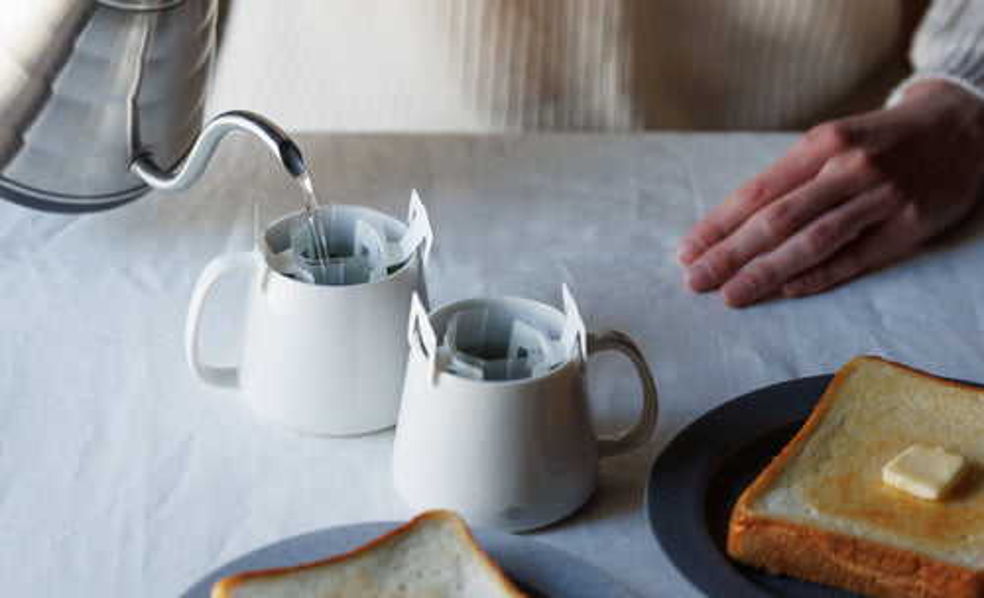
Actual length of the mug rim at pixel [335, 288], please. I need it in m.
0.078
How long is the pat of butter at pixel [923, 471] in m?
0.035
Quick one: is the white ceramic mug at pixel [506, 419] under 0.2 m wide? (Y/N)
Y
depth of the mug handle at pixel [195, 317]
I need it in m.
0.768
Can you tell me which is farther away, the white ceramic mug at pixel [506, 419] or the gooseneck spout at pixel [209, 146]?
gooseneck spout
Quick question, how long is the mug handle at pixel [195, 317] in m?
0.059
